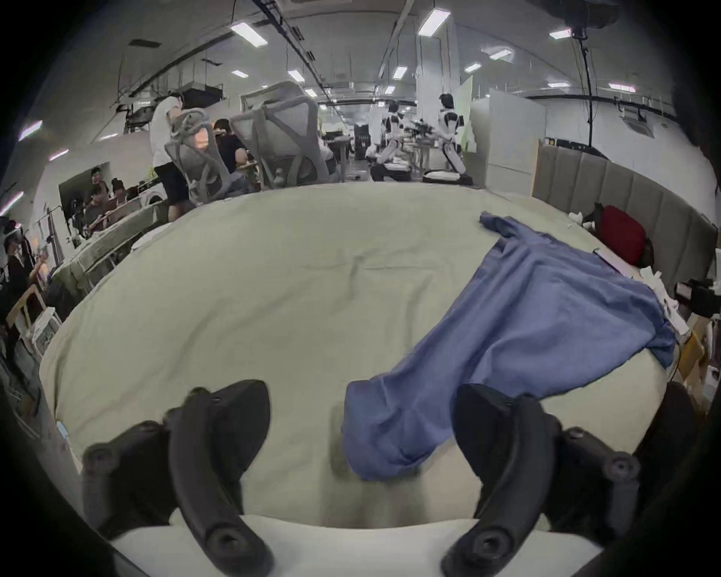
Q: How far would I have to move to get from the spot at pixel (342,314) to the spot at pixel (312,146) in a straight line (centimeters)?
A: around 108.3 centimeters
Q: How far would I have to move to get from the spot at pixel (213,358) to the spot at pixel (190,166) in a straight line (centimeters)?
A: around 164.5 centimeters
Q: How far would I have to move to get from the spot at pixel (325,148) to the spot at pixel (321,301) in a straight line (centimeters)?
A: around 130.6 centimeters
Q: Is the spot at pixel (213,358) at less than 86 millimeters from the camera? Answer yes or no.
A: no
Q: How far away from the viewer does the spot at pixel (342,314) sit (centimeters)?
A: around 22.3 centimeters
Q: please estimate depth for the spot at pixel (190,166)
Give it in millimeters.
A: around 1021 millimeters
